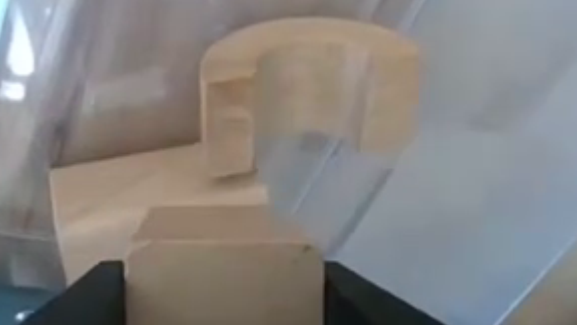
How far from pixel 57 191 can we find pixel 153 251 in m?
0.10

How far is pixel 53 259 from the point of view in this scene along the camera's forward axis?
0.689ft

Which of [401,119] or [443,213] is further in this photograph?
[443,213]

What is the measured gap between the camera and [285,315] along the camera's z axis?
0.10 meters

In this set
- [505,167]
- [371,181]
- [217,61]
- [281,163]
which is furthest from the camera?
[505,167]

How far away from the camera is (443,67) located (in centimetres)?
23.2

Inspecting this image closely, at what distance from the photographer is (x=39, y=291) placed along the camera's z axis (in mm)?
196

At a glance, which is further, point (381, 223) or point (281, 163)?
point (381, 223)

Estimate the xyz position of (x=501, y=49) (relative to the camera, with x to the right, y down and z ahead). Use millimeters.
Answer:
(70, -38, 237)

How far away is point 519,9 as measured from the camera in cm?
23.0

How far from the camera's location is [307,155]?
9.12 inches

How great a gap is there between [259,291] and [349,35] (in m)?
0.11

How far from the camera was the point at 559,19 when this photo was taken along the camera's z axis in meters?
0.24

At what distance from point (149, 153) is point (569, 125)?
169mm

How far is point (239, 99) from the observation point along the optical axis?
0.578 ft

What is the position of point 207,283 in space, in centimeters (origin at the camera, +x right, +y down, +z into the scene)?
(-1.2, 1.8, 9.6)

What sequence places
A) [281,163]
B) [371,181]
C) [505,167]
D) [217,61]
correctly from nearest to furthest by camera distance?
1. [217,61]
2. [281,163]
3. [371,181]
4. [505,167]

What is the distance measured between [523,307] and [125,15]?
0.26 meters

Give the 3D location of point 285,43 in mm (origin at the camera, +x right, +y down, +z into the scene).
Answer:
(-2, -33, 185)

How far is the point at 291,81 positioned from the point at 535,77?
10.6cm

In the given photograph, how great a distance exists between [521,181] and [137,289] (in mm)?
222

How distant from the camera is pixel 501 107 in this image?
0.25 m

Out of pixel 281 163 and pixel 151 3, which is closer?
pixel 151 3
